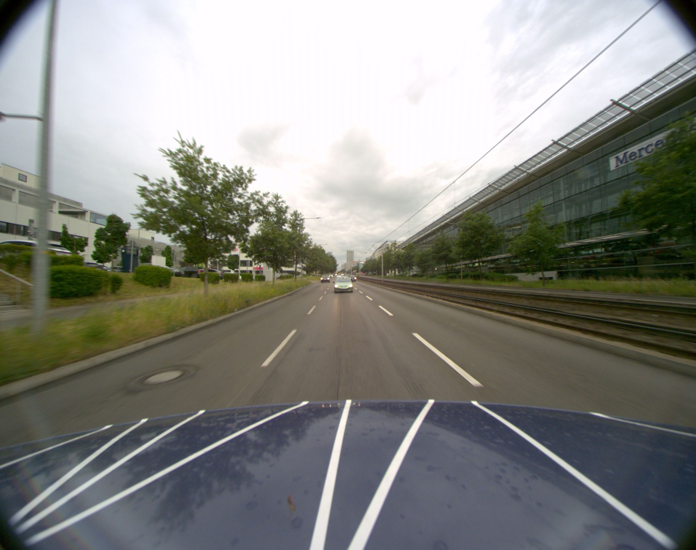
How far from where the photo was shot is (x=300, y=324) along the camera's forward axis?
8.69 metres

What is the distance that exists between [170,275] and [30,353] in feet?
49.8

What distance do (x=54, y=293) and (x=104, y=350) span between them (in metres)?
8.71

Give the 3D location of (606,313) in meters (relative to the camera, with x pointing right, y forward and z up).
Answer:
(9.11, 8.66, -1.26)

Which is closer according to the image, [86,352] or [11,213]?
[86,352]

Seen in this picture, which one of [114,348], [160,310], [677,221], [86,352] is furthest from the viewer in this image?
[677,221]

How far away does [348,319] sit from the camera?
30.4ft

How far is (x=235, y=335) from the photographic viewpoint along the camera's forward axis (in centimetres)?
736

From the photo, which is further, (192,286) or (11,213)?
(11,213)

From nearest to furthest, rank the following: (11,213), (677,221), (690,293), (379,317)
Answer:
(379,317) < (690,293) < (677,221) < (11,213)

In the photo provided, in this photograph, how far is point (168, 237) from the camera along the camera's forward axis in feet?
37.8

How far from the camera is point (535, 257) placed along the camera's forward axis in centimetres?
2937

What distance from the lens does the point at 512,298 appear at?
13.9m

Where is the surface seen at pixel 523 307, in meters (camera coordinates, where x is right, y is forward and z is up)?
(7.96, 11.16, -1.35)

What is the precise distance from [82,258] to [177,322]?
1112 cm

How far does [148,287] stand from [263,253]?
8.73 metres

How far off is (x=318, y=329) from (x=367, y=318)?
2.45m

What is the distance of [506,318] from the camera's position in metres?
8.97

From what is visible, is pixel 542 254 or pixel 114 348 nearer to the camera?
pixel 114 348

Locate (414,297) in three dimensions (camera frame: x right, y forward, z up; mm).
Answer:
(4354, 16244, -1337)

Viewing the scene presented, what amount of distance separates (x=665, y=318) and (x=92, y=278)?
22.0 meters

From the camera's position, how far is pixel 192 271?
29.6 metres

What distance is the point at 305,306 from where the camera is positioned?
44.9ft
